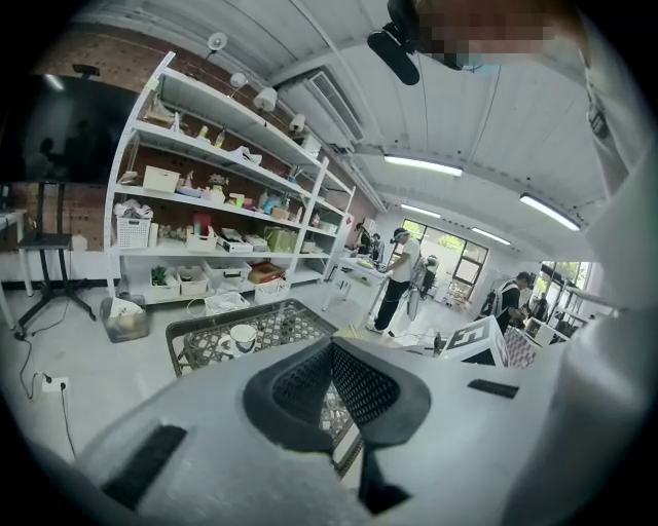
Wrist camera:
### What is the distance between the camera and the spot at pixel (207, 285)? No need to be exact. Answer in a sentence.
The camera's distance to the spot at pixel (207, 285) comes out to 1.2 m.

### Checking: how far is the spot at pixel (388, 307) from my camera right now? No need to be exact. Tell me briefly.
The depth of the spot at pixel (388, 307) is 1.9 m.

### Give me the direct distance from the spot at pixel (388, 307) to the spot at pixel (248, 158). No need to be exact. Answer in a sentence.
distance from the spot at pixel (388, 307) to the spot at pixel (248, 158) is roughly 2.4 m

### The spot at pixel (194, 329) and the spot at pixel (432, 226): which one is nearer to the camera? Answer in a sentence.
Comparing the spot at pixel (194, 329) and the spot at pixel (432, 226), the smaller distance from the camera belongs to the spot at pixel (194, 329).

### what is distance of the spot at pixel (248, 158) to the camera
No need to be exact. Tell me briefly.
The depth of the spot at pixel (248, 158) is 1.3 m.

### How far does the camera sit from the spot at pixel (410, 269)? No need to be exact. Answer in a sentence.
The distance from the camera to the spot at pixel (410, 269) is 1.9 m.

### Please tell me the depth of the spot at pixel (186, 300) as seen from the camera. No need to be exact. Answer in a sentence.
From the viewpoint of this photo, the spot at pixel (186, 300) is 1.2 m away.

